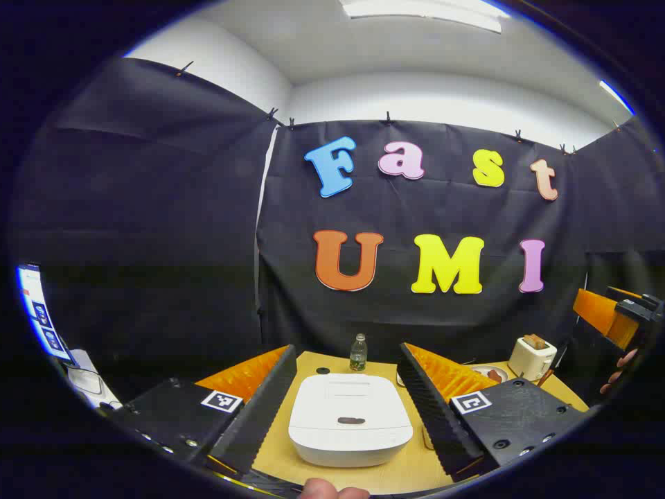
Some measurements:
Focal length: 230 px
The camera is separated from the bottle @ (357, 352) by 665 millimeters.
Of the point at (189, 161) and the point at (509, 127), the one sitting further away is the point at (509, 127).
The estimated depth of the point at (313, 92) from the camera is 1084 millimeters.
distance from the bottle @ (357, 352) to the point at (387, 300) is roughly 320 millimeters
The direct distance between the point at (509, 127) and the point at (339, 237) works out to 1336 millimeters.
